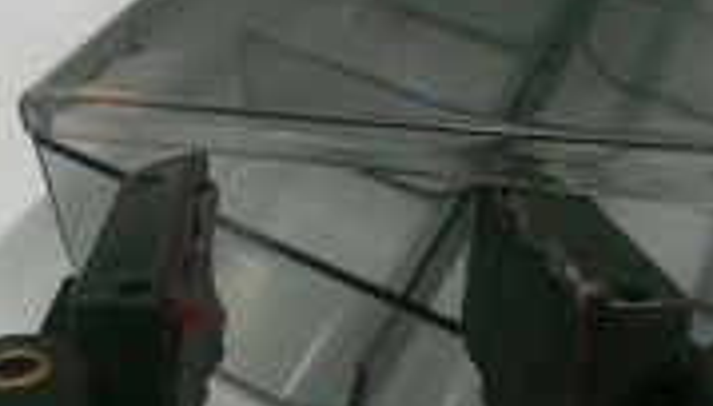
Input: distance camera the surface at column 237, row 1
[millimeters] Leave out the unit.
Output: 179
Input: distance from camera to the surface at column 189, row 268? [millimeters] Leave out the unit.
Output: 82
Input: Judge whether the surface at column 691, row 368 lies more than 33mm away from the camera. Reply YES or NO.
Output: YES.
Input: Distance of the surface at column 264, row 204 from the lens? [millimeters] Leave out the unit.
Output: 187
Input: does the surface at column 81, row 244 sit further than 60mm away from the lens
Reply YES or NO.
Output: YES.
